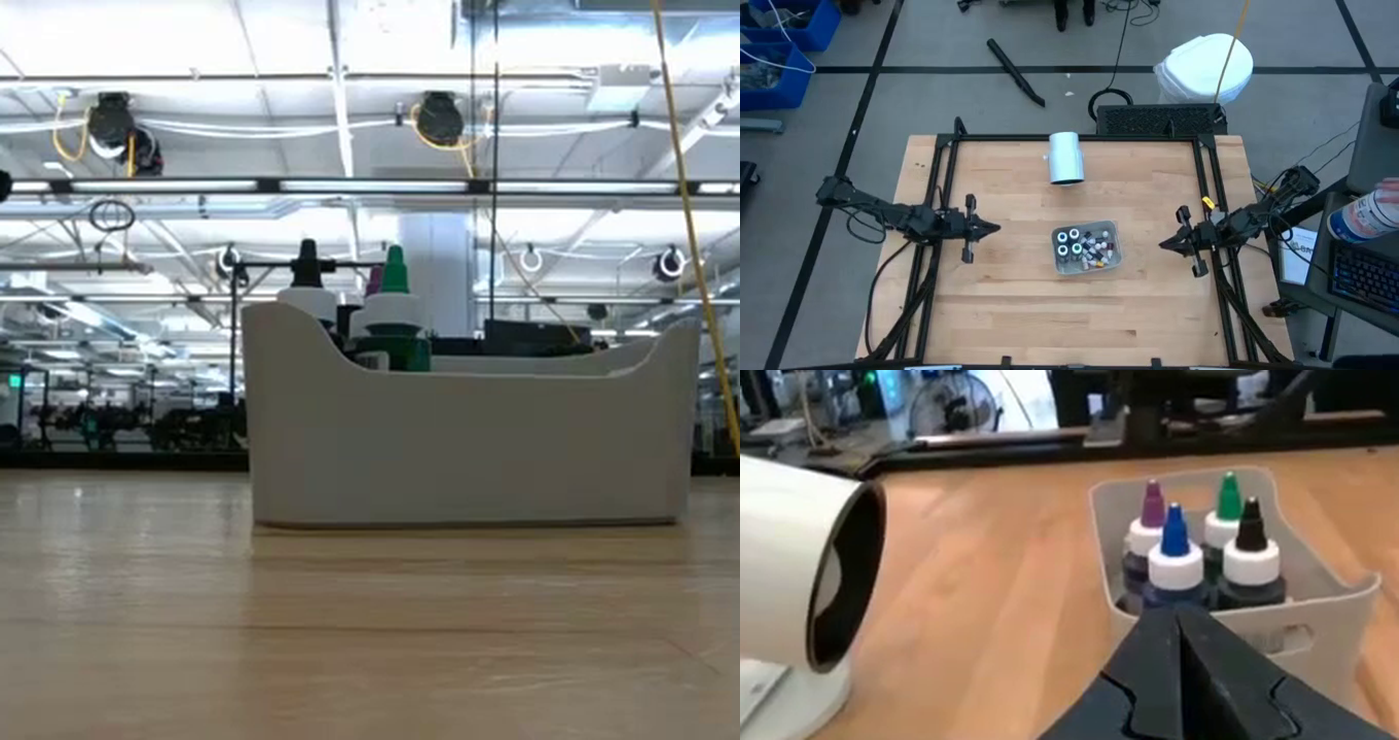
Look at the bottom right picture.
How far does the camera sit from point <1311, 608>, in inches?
10.2 in
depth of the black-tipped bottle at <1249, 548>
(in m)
0.282 m
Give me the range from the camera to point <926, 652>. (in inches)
16.2 in
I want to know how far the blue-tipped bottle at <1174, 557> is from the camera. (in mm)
296 mm
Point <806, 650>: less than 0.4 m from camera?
yep
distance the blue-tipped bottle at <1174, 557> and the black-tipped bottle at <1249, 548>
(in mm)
39 mm
